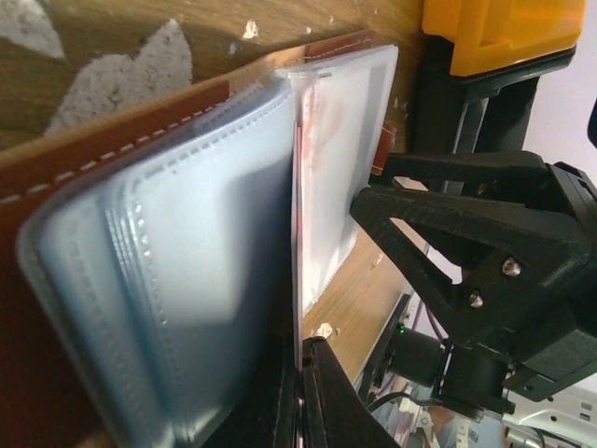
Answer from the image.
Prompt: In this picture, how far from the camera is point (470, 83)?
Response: 19.7 centimetres.

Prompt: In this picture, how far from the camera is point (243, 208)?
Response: 7.5 centimetres.

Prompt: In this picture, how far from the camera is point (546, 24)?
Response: 19.3 centimetres.

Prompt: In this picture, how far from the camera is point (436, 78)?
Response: 22.2 centimetres.

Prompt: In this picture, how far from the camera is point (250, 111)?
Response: 7.2 centimetres.

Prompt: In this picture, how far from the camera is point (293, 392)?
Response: 6.8 centimetres.

